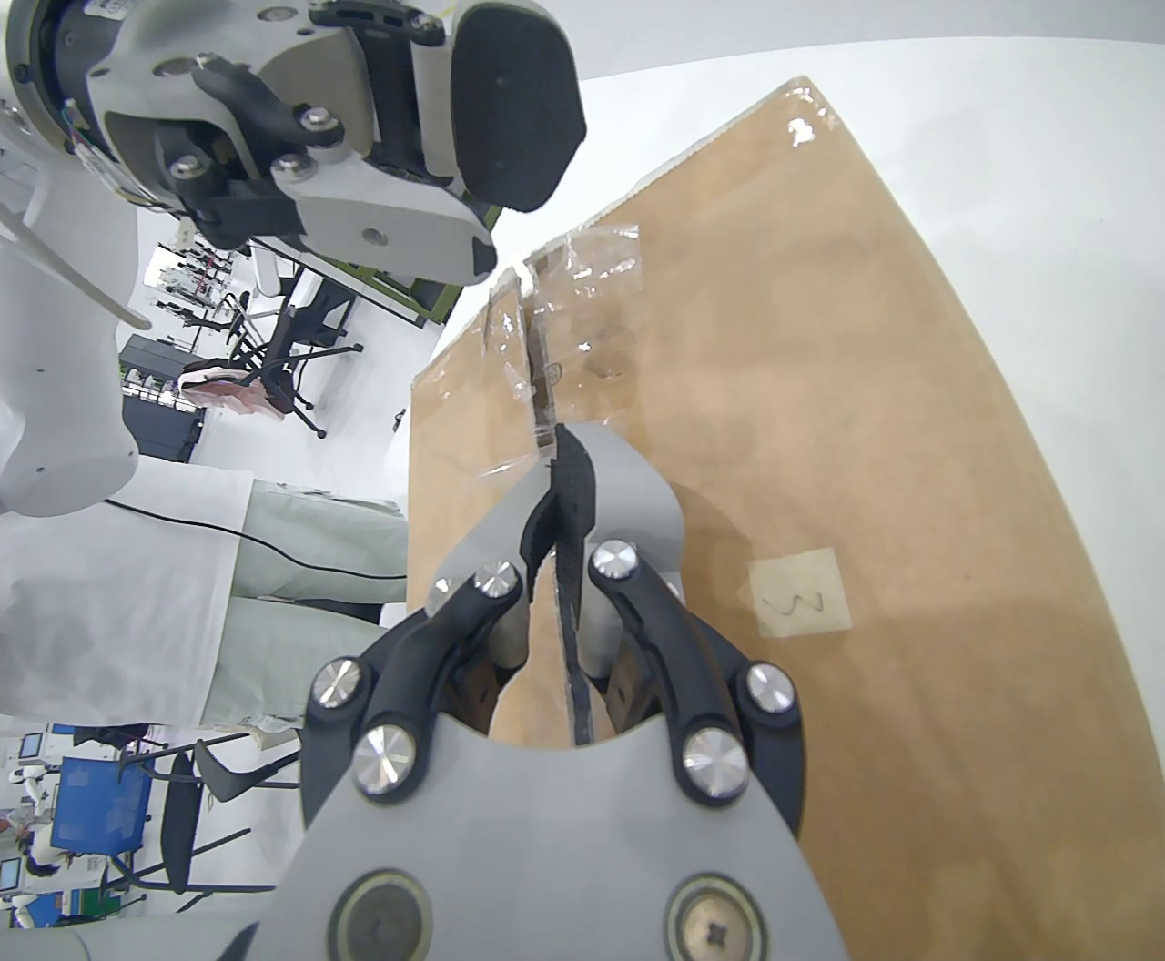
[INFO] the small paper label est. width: 2.1 cm
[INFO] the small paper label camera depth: 10.0 cm
